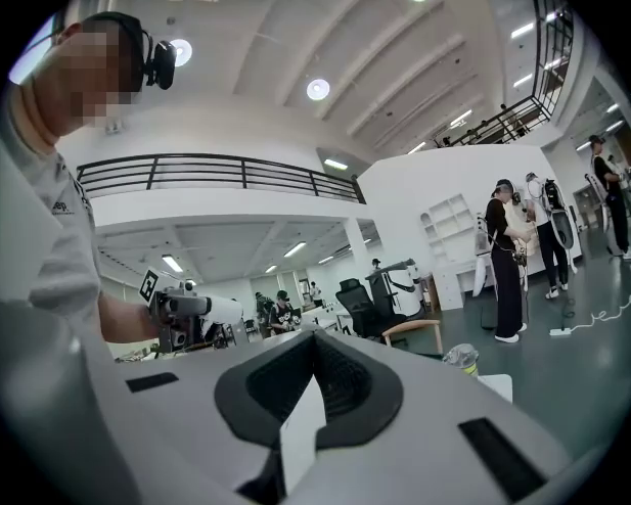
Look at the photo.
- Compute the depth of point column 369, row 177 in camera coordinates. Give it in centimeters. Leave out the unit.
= 375.5
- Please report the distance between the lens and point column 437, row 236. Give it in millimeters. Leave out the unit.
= 2544
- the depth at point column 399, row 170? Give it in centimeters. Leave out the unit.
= 308.3
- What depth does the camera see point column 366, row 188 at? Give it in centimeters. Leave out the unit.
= 388.8
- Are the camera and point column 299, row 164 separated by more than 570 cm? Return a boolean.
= False
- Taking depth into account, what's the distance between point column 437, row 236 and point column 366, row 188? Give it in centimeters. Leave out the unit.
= 218.2
